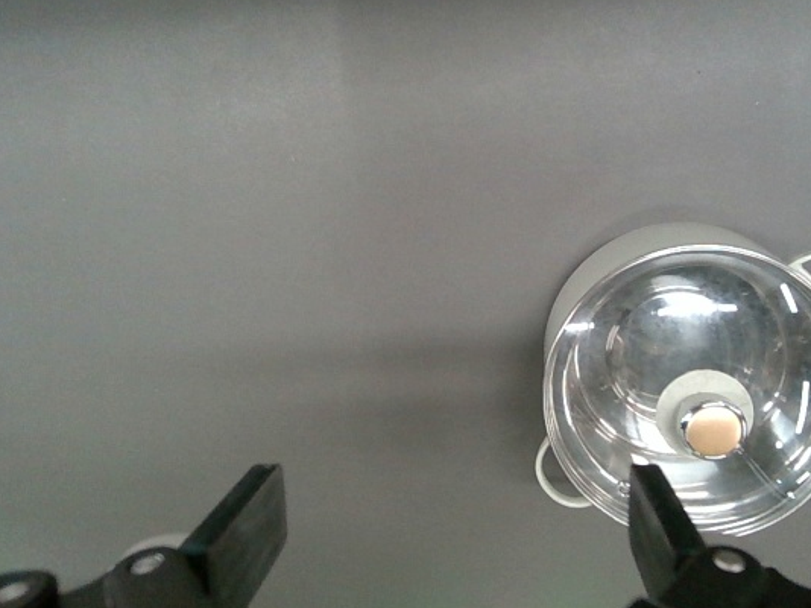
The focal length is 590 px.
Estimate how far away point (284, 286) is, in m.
0.63
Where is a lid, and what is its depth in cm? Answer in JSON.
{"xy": [711, 385], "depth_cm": 42.2}
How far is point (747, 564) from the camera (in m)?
0.10
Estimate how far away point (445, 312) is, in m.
0.61
